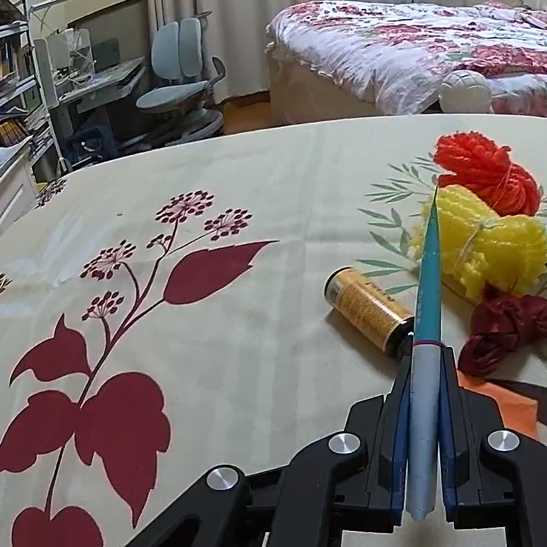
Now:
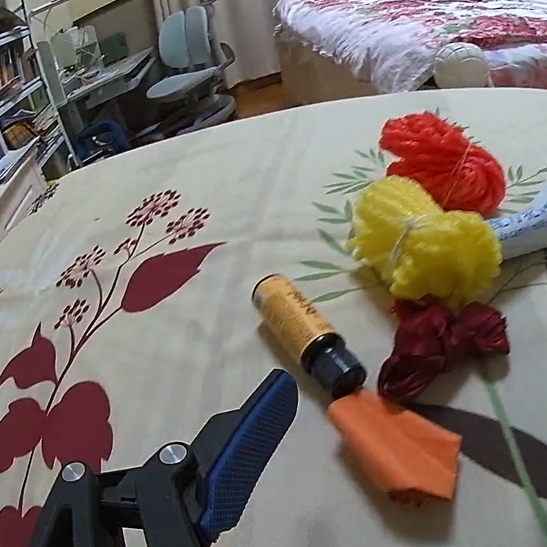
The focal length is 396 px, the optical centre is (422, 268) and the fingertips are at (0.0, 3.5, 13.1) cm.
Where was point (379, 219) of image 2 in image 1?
[450, 219]
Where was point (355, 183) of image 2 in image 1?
[396, 194]
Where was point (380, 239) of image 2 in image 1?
[450, 237]
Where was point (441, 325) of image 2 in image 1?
[517, 308]
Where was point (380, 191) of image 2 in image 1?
[447, 196]
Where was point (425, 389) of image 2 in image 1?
[498, 365]
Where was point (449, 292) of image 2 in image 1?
[510, 285]
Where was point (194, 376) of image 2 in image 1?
[263, 364]
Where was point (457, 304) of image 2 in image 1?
[517, 294]
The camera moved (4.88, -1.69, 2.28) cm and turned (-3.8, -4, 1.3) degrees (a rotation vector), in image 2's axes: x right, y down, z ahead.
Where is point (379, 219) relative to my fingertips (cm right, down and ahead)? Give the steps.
Match in image 1: (450, 219)
Lens distortion: small
With the camera's turn undone = (450, 219) rotated by (3.8, 4, -1.3) degrees = (477, 191)
Parallax in x = 477 - 379 = 98 px
Pixels from centre = 477 - 422 = 55 px
Depth = (focal length * move right - pixels from centre * move ahead) / parallax = (396 * 4.88 - 55 * 2.28) / 98 = (1932.48 - 125.4) / 98 = 1807.08 / 98 = 18.4 cm
Right of the camera = (x - centre x) * depth / focal length = (379 - 422) * 18.4 / 396 = -2.0 cm
Down from the camera = (y - centre y) * depth / focal length = (219 - 268) * 18.4 / 396 = -2.3 cm
Offset = (right, down, depth) - fingertips = (-2.0, -2.3, 18.4) - (0.0, 3.5, 13.1) = (-2.0, -5.8, 5.3) cm
Would the fingertips close on that exact spot? no
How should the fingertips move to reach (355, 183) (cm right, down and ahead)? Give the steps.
Match in image 1: (396, 194)
Lens distortion: small
With the camera's turn undone = (396, 194) rotated by (3.8, 4, -1.3) degrees = (422, 167)
Parallax in x = 422 - 355 = 67 px
Pixels from centre = 422 - 422 = 0 px
Depth = (focal length * move right - pixels from centre * move ahead) / parallax = (396 * 4.88 - 0 * 2.28) / 67 = (1932.48 - 0) / 67 = 1932.48 / 67 = 28.8 cm
Right of the camera ~ -5.0 cm
Down from the camera ~ -6.3 cm
Offset = (right, down, depth) - fingertips = (-5.0, -6.3, 28.8) - (0.0, 3.5, 13.1) = (-5.0, -9.8, 15.7) cm
Would the fingertips close on that exact spot? no
